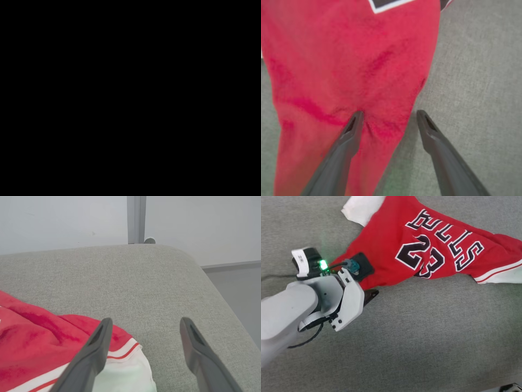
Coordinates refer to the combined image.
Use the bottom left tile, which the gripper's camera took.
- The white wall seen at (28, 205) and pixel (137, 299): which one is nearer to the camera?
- pixel (137, 299)
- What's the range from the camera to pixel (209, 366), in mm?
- approximately 71 mm
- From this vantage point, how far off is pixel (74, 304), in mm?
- approximately 243 mm
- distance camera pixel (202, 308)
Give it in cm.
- approximately 25 cm
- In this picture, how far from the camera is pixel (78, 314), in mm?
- approximately 224 mm
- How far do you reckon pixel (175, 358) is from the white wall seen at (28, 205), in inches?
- approximately 19 in
